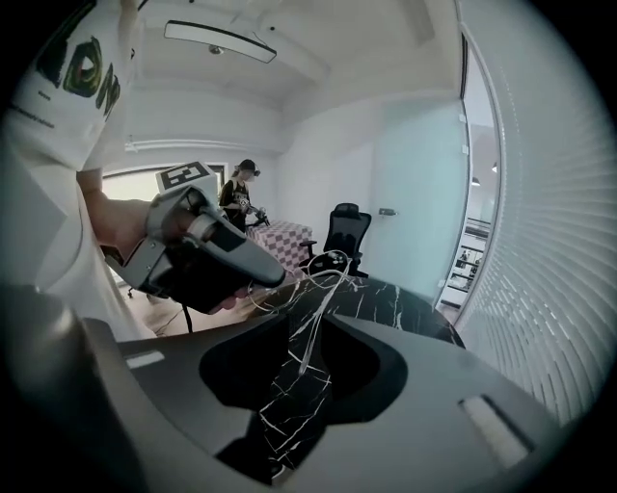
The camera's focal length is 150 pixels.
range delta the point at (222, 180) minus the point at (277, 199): -0.63 meters.
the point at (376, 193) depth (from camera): 1.69 meters.
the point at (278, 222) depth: 2.14 meters.
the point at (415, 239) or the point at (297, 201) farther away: The point at (297, 201).
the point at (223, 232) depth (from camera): 0.12 meters.
